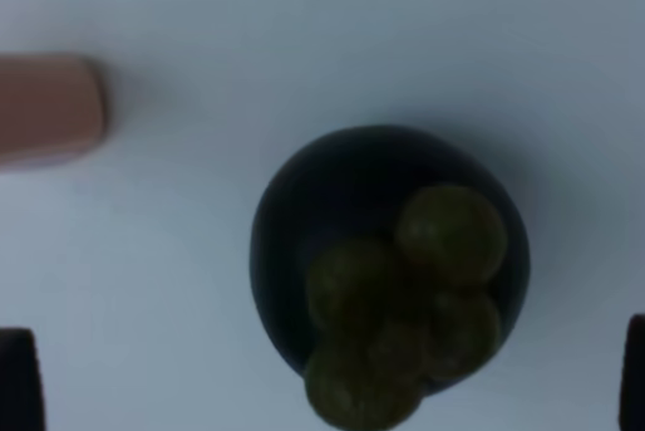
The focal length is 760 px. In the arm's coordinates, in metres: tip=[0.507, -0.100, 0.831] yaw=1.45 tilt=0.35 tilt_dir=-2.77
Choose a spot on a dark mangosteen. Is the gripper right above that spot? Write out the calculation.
Dark mangosteen: pixel (389, 264)
Where the gripper would land: (341, 315)
Offset right in the image: about 0.009 m
Offset up in the image: about 0.009 m
Image right, in the arm's axes = (cos(yaw), sin(yaw)) = (cos(1.45), sin(1.45)) = (0.121, 0.993)
Image up, in the arm's axes = (-sin(yaw), cos(yaw)) = (-0.993, 0.121)
Move = offset right * image right + offset up * image up = 0.009 * (0.121, 0.993) + 0.009 * (-0.993, 0.121) = (-0.008, 0.010) m
Target = tip + move = (0.507, -0.100) + (-0.008, 0.010) = (0.499, -0.090) m
Distance to move = sqrt((-0.008)^2 + 0.010^2) = 0.013 m
Lined up (within 0.02 m)? 0.013 < 0.02, so yes
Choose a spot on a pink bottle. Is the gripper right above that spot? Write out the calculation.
Pink bottle: pixel (0, 113)
Where the gripper would land: (341, 315)
Offset right in the image: about -0.076 m
Offset up in the image: about 0.037 m
Image right, in the arm's axes = (cos(yaw), sin(yaw)) = (cos(1.45), sin(1.45)) = (0.121, 0.993)
Image up, in the arm's axes = (-sin(yaw), cos(yaw)) = (-0.993, 0.121)
Move = offset right * image right + offset up * image up = -0.076 * (0.121, 0.993) + 0.037 * (-0.993, 0.121) = (-0.046, -0.071) m
Target = tip + move = (0.507, -0.100) + (-0.046, -0.071) = (0.461, -0.171) m
Distance to move = sqrt((-0.046)^2 + (-0.071)^2) = 0.085 m
Lined up (within 0.02 m)? 0.085 >= 0.02, so no
